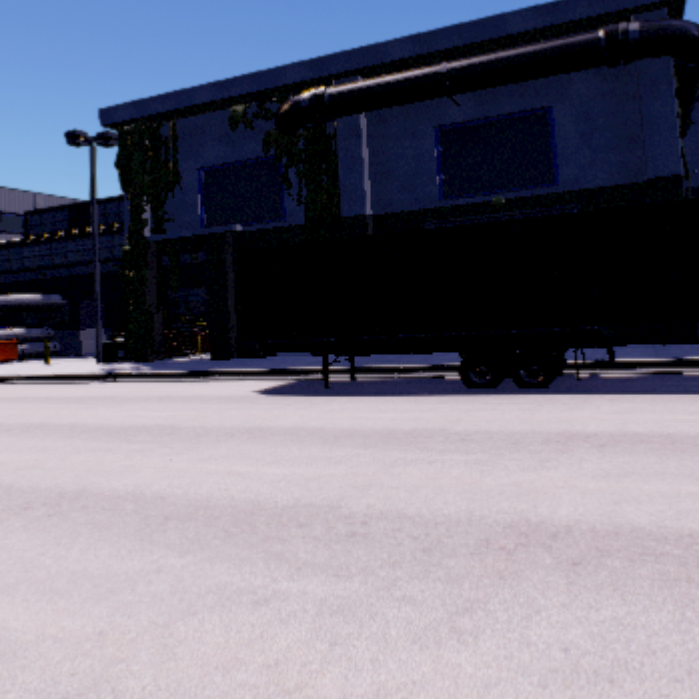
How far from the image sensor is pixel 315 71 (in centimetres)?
2172

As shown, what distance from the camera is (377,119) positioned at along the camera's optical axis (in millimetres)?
22116

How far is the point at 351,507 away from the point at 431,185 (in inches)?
672

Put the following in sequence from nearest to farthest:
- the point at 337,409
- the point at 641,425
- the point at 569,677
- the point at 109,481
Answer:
the point at 569,677 < the point at 109,481 < the point at 641,425 < the point at 337,409

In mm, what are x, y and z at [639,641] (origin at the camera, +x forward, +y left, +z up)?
(3639, -1554, -1527)

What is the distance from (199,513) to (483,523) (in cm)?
271

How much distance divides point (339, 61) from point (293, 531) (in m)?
19.4

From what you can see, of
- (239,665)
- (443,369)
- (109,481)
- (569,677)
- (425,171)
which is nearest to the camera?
(569,677)

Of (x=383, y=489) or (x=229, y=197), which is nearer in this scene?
(x=383, y=489)

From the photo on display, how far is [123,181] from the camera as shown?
26242 millimetres

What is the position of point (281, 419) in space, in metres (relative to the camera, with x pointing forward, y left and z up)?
(11.69, 1.20, -1.17)

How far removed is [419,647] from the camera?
374 cm

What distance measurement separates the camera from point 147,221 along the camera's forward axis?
26.1 meters

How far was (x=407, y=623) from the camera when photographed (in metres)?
4.02

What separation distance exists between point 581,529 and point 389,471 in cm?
263

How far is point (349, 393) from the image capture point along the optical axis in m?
14.6

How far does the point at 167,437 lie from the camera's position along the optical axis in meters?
10.7

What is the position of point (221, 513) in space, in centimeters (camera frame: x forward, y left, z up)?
(641, 122, -152)

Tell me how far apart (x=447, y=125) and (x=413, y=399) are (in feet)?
39.4

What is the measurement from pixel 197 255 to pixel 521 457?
3150 cm

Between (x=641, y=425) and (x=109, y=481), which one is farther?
(x=641, y=425)

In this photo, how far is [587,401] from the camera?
11428mm

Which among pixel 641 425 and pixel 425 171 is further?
pixel 425 171
